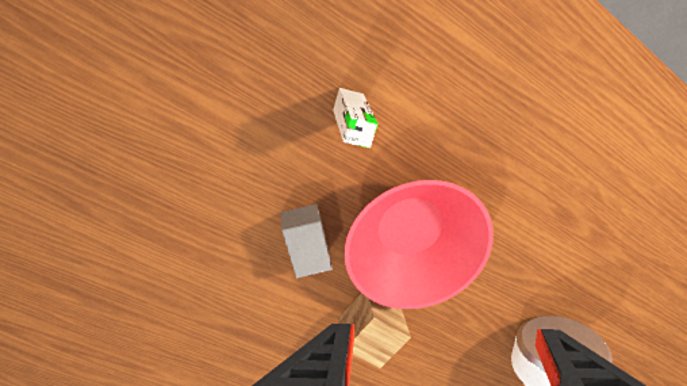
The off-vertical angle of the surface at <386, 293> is 39°.
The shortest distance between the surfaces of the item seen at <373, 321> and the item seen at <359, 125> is 15.8 centimetres.
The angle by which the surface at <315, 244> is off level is 0°.
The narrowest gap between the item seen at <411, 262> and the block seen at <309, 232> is 1.5 centimetres.
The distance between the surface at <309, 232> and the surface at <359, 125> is 10.6 centimetres.
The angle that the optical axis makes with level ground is 62°.
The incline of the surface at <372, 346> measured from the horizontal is 0°.
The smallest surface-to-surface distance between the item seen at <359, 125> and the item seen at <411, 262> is 4.7 centimetres.
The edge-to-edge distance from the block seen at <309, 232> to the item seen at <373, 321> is 5.3 centimetres.
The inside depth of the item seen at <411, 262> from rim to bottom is 3.3 centimetres.
